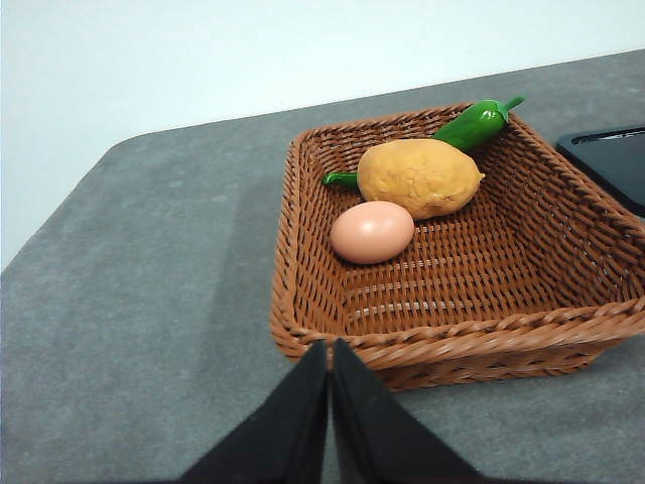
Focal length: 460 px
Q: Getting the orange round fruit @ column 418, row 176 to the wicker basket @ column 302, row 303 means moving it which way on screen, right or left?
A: left
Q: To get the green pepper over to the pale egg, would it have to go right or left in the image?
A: left
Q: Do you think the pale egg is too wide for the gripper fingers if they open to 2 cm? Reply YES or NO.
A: YES
